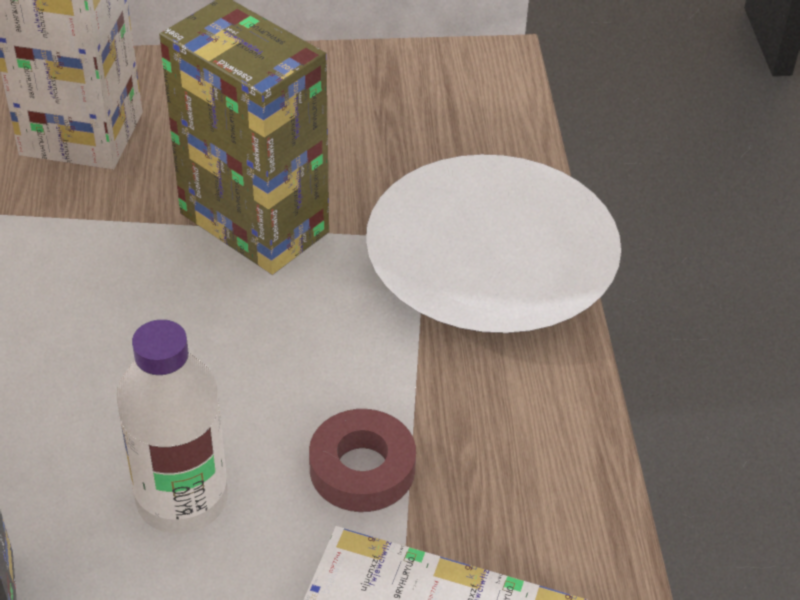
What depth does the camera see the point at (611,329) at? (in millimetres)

1933

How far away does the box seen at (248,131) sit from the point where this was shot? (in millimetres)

950

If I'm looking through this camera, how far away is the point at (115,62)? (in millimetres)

1074

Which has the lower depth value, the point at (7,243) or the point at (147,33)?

point at (7,243)

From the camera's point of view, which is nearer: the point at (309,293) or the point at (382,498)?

point at (382,498)

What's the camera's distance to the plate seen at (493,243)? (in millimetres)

1057

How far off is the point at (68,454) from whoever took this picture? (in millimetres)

921

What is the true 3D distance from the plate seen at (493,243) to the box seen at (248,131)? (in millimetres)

210

